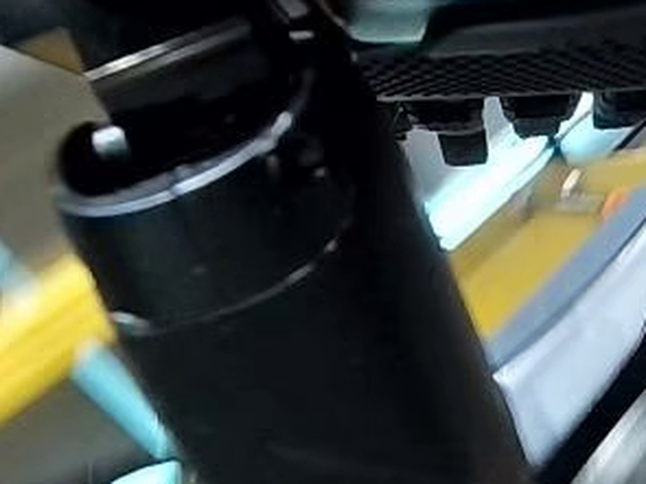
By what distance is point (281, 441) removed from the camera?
65 millimetres

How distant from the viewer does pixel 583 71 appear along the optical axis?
68mm

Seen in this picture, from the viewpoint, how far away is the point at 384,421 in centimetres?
6.4

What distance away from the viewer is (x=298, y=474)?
6.6cm

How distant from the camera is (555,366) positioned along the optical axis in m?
0.324

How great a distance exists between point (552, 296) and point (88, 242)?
0.305 metres

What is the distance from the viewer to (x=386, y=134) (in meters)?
0.064

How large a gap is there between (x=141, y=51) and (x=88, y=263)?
19mm

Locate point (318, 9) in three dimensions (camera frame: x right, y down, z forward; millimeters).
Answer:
(0, -21, 61)

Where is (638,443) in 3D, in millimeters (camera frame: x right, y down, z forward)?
(163, 105, 316)

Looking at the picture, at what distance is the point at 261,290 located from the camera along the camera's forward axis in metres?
0.060

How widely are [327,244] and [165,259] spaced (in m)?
0.014

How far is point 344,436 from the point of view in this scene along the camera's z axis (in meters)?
0.065

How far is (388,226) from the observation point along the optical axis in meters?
0.062

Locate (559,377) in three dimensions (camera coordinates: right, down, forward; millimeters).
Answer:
(122, 71, 324)

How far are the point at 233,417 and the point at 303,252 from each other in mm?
18

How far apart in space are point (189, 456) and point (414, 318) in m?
0.027
